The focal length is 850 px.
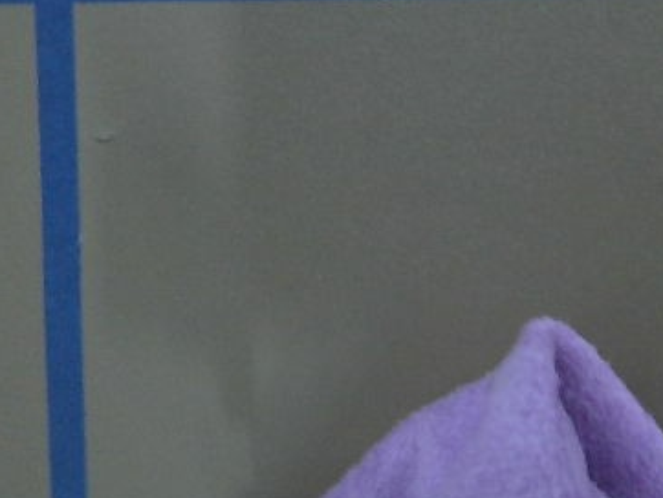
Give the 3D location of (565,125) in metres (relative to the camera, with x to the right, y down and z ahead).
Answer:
(0.054, -0.029, 0.191)

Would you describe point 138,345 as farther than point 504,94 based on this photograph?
Yes

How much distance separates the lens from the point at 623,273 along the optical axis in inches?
7.62

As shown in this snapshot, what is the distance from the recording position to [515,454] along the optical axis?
0.14 meters

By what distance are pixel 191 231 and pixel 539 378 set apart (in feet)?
0.32

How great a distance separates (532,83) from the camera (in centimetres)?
19.2

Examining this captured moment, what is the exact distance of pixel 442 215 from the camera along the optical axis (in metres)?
0.20

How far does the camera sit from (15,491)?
0.23 metres

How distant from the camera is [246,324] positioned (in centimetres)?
21.3

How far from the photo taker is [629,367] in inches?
7.72

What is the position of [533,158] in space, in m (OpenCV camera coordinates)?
(0.047, -0.021, 0.194)

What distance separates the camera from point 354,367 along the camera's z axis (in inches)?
8.21

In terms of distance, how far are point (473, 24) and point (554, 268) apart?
60 millimetres

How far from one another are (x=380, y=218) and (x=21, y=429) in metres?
0.11

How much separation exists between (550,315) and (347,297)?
49 millimetres

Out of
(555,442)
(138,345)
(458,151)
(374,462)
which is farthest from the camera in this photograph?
(138,345)

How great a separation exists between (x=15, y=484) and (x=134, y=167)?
0.09 m

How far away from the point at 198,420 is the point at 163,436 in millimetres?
10

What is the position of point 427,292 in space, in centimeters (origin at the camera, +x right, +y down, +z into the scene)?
(2.3, 1.0, 20.2)

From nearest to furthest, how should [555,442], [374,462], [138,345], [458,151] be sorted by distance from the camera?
[555,442]
[374,462]
[458,151]
[138,345]

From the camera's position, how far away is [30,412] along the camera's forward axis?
22.7 centimetres

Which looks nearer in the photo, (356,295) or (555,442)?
(555,442)

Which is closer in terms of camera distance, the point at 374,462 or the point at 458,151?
the point at 374,462
